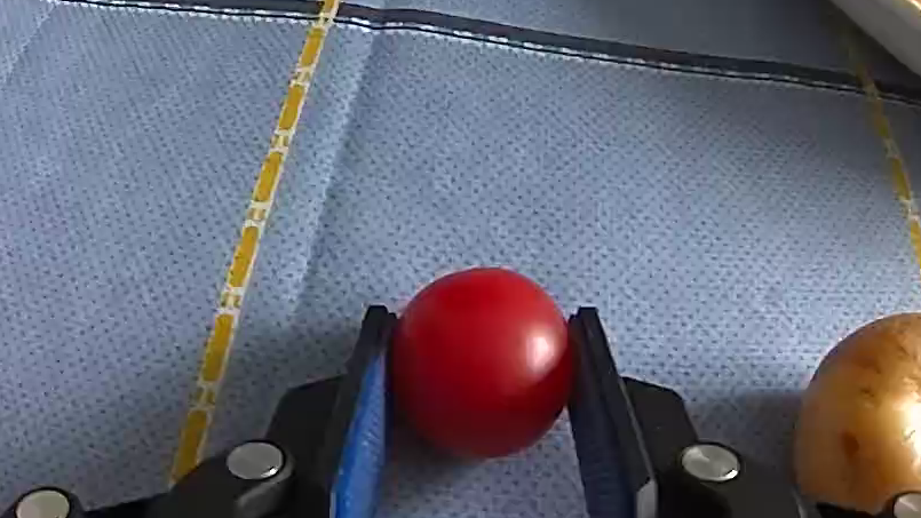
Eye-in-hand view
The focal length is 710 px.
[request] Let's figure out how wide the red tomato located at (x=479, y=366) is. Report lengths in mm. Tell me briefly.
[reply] The real width of the red tomato located at (x=479, y=366) is roughly 28 millimeters.
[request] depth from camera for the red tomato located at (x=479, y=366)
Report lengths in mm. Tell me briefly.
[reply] The z-distance from the camera to the red tomato located at (x=479, y=366) is 102 millimeters.
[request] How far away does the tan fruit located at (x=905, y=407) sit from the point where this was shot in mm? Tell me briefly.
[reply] The camera sees the tan fruit located at (x=905, y=407) at a depth of 96 millimeters.
